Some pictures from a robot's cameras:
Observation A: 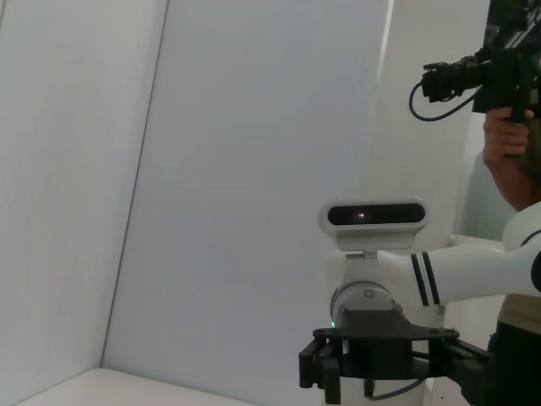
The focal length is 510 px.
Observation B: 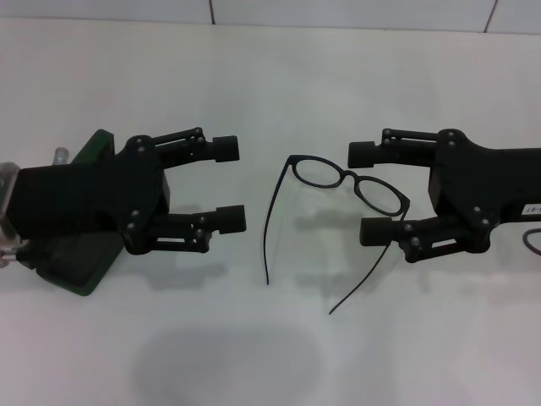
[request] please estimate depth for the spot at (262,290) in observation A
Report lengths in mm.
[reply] Approximately 861 mm
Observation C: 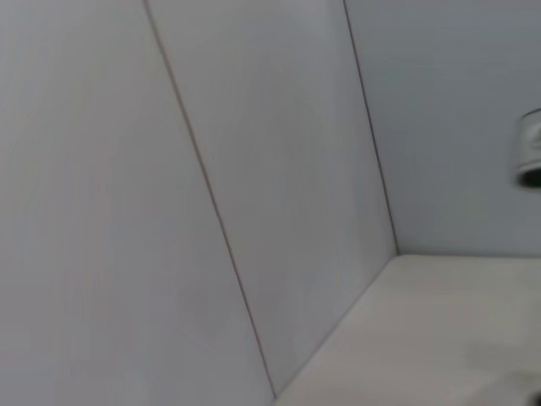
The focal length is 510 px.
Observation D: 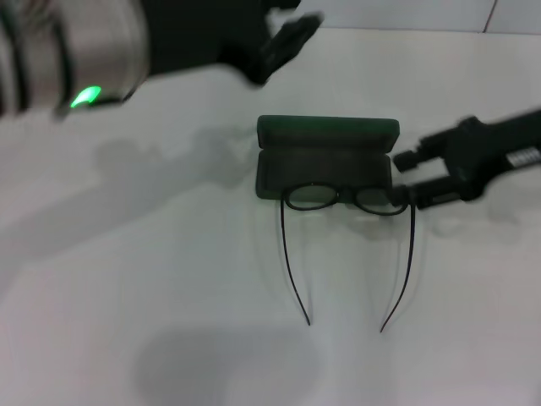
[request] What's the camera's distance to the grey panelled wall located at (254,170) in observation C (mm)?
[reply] Approximately 589 mm
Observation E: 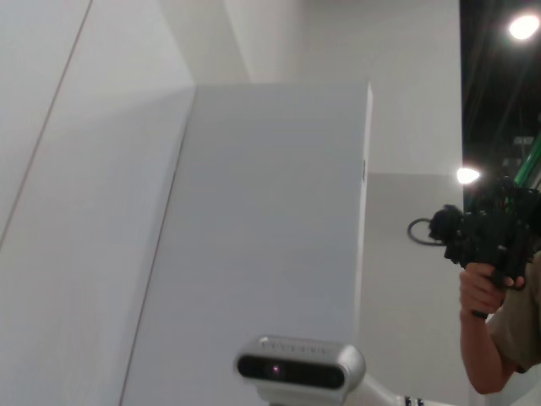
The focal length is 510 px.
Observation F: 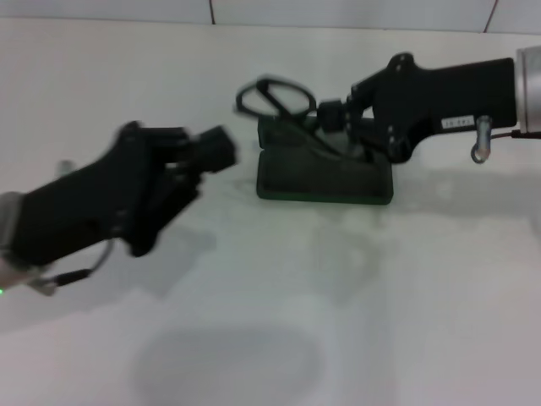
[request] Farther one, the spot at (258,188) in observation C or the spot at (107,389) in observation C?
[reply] The spot at (258,188) in observation C
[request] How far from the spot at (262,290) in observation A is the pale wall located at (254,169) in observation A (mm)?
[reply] Approximately 206 mm
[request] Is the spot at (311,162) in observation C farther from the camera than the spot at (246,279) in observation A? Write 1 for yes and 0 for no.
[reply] 0
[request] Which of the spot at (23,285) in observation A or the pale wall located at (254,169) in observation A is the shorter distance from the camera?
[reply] The spot at (23,285) in observation A
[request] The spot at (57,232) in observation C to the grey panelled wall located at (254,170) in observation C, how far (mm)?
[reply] Approximately 248 mm
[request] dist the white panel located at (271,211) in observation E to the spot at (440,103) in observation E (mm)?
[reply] Approximately 1521 mm
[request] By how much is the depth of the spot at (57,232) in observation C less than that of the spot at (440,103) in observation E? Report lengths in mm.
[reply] 1839 mm
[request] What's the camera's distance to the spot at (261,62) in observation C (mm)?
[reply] Approximately 604 mm
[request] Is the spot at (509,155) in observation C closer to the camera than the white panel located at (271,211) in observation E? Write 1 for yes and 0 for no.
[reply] 1
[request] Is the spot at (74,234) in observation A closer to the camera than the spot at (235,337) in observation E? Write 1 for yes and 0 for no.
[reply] 1
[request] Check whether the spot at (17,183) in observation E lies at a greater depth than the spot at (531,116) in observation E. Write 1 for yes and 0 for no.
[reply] 0
